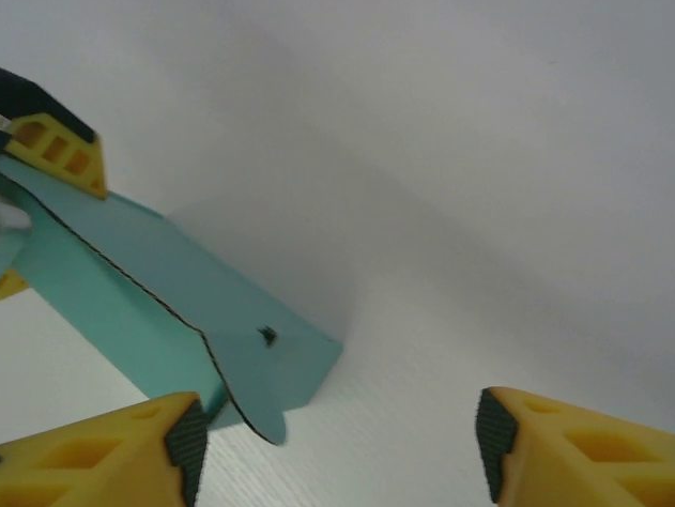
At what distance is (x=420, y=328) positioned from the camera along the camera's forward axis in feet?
0.738

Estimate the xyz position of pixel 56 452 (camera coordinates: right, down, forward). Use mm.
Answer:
(-46, 33, 68)

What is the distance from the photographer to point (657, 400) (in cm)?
19.1

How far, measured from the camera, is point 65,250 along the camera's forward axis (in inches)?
5.77

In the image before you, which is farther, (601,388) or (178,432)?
(601,388)

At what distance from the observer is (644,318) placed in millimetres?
201

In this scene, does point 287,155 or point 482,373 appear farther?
point 287,155

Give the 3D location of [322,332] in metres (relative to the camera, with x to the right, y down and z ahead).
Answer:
(-0.008, 0.044, 0.236)

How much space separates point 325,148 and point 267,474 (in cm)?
19.4

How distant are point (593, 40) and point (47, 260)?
0.303m

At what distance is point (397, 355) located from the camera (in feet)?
0.736

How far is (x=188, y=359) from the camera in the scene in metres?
0.139

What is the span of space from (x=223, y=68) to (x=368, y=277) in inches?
7.59

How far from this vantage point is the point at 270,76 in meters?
0.293

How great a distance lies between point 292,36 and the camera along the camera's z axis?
0.298 m

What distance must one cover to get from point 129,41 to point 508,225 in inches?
12.77

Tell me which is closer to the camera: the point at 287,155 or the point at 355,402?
the point at 355,402

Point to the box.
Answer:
(210, 306)
